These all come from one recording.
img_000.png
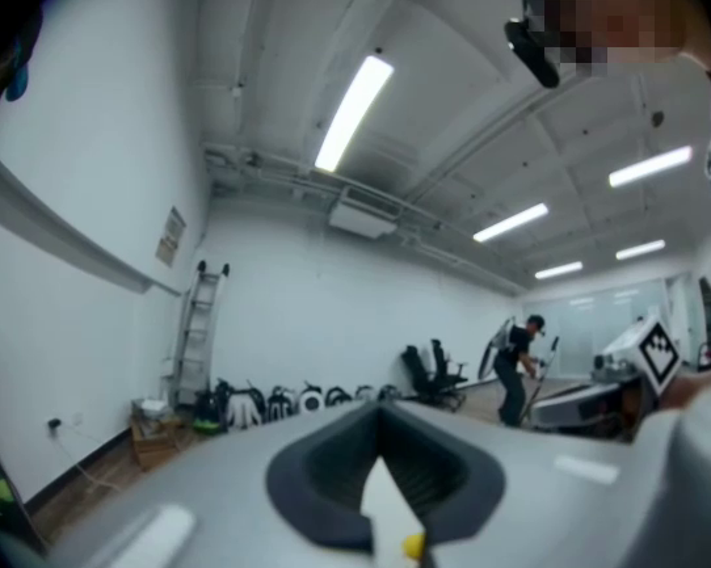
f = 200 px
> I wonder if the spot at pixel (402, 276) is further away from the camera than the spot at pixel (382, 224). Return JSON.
{"result": true}
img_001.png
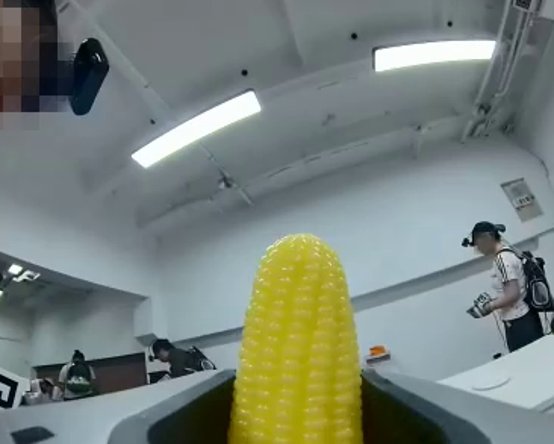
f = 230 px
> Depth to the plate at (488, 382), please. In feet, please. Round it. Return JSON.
{"result_ft": 2}
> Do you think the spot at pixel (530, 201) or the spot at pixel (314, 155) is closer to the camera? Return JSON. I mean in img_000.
{"result": "spot at pixel (314, 155)"}
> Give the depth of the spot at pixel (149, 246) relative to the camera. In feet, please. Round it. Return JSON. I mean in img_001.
{"result_ft": 11}
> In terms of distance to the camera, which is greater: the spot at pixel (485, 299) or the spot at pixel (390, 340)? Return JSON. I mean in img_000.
{"result": "spot at pixel (485, 299)"}
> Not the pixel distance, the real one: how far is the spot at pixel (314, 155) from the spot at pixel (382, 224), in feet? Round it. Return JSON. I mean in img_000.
{"result_ft": 5}
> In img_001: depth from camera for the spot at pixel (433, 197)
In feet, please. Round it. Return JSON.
{"result_ft": 8}
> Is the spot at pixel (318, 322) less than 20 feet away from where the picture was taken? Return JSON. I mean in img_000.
{"result": true}
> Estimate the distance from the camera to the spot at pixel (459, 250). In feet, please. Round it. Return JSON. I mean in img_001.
{"result_ft": 7}
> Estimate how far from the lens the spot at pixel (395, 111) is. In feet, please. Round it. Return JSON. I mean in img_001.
{"result_ft": 8}
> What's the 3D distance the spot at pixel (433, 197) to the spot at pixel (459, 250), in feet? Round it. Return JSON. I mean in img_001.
{"result_ft": 2}
